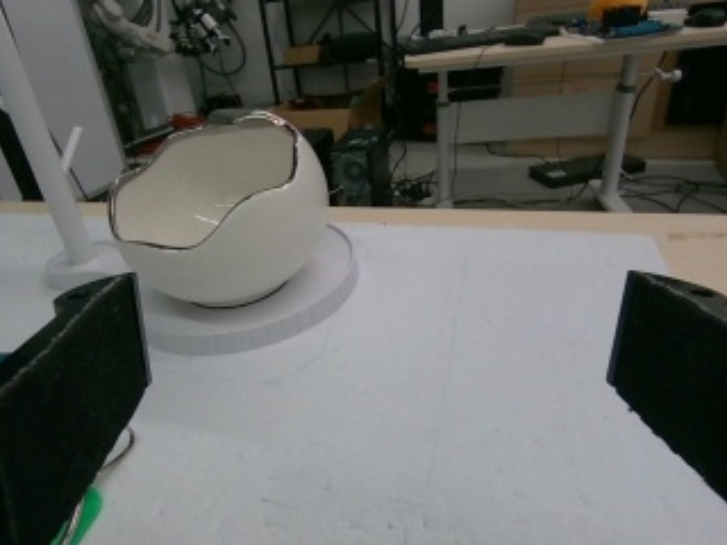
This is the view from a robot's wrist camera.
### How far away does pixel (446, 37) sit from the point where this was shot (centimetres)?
around 139.5 cm

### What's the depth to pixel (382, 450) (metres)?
around 0.219 m

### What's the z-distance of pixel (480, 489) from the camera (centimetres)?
around 19.9 cm

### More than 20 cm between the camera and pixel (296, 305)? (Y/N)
Y

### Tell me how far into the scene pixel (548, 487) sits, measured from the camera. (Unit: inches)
around 7.8 in

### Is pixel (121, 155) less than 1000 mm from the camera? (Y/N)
N

